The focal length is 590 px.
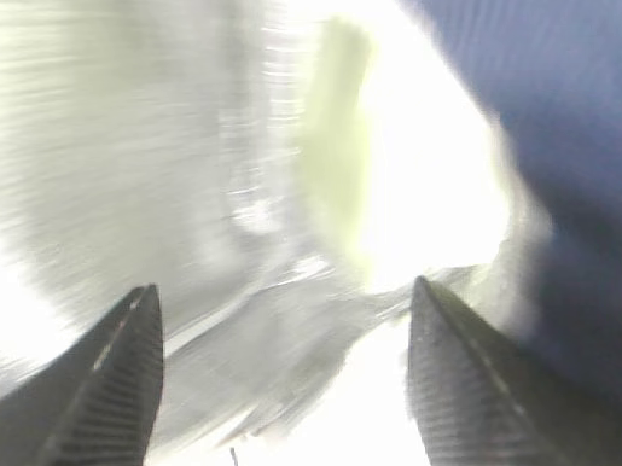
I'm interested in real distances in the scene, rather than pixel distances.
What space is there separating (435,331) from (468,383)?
14 mm

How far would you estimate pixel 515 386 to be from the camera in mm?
83

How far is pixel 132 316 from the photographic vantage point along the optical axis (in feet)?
0.333

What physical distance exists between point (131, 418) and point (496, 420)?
0.188ft

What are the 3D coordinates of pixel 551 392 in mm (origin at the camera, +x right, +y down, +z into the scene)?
(32, 21, 82)

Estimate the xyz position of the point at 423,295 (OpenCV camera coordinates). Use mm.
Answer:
(21, 12, 114)

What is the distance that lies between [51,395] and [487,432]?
2.31 inches

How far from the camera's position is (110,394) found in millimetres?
88

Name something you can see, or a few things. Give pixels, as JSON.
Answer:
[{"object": "lunch box", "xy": [336, 134]}]

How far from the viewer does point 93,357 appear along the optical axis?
0.089 metres

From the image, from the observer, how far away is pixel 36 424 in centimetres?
7.3

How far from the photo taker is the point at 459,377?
0.094m

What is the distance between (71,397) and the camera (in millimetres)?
79

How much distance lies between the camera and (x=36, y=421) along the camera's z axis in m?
0.073
